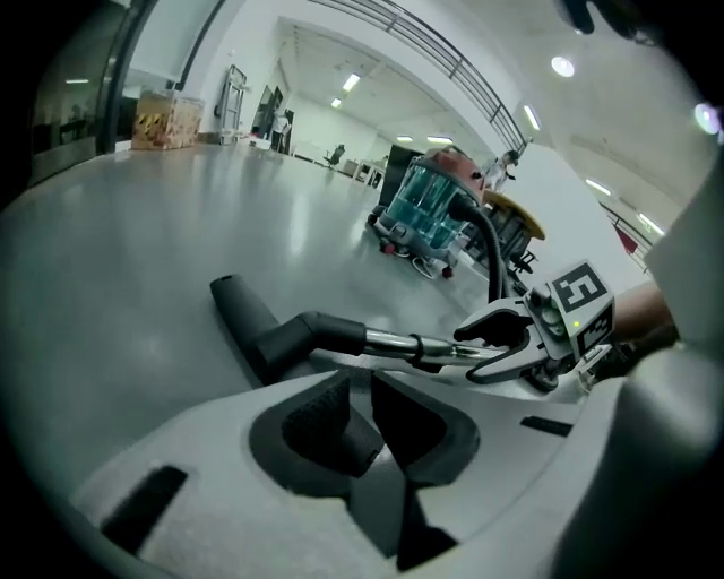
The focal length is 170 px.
How much distance separates the camera from point (301,138) in millimeters? 5810 mm
Point (310,292) is how far from the camera in millimeters? 294 mm
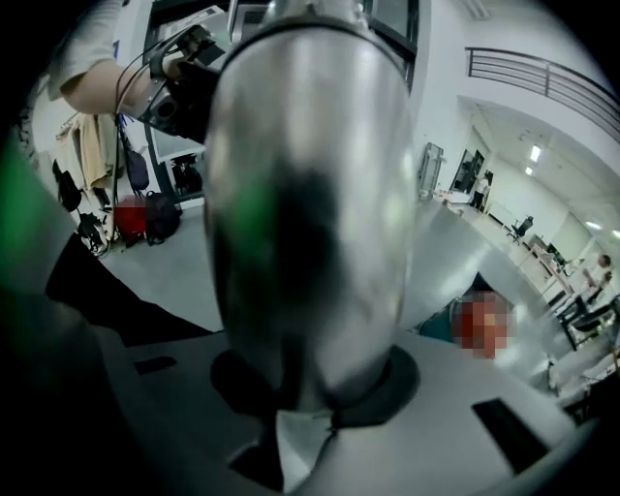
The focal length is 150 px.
How much distance separates the camera from point (206,289) in millimeters? 785 mm
Point (423,192) is how far from the camera in millimeters? 2385 mm
